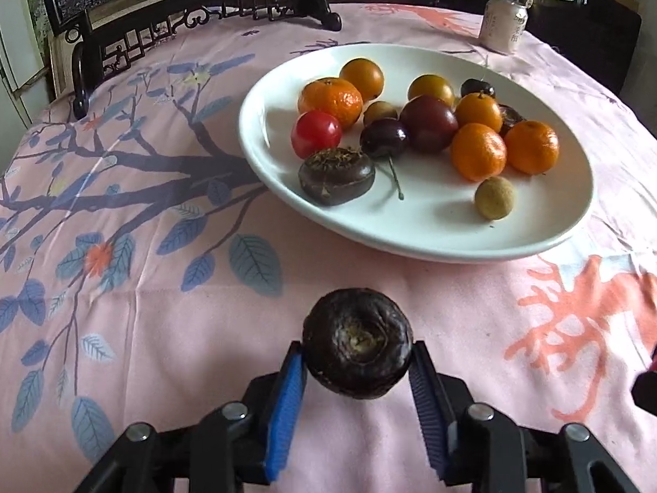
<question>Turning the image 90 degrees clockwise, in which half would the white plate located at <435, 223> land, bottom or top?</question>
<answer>bottom</answer>
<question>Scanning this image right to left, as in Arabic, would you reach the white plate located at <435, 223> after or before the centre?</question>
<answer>before</answer>
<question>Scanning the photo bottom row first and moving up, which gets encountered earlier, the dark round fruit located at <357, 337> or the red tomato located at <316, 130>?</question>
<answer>the dark round fruit</answer>
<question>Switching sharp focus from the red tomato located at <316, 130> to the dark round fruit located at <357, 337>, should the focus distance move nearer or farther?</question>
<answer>nearer</answer>
